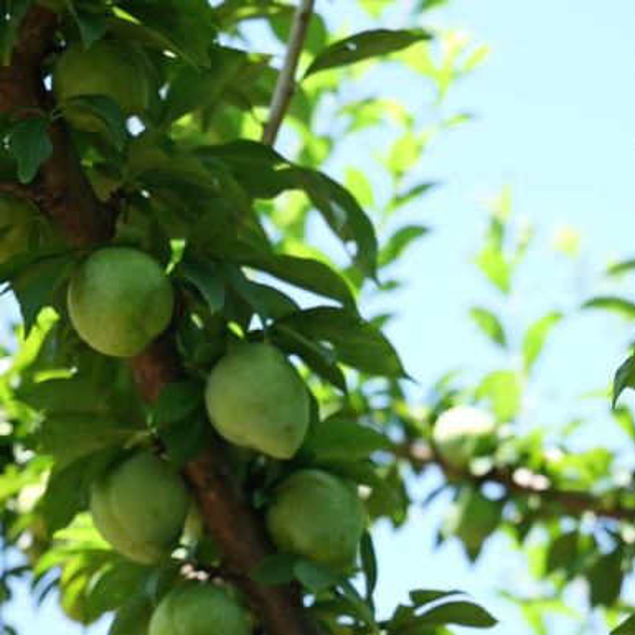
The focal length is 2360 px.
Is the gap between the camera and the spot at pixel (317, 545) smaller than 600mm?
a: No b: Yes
a: No
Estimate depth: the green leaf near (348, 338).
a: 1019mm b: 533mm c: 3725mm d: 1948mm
a: 1019mm
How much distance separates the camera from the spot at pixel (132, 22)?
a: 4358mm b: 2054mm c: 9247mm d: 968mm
d: 968mm
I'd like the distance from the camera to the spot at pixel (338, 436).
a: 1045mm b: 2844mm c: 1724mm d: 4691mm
a: 1045mm
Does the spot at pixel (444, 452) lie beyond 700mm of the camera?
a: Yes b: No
a: Yes
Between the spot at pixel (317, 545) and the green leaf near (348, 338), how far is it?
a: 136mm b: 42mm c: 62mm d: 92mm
d: 92mm
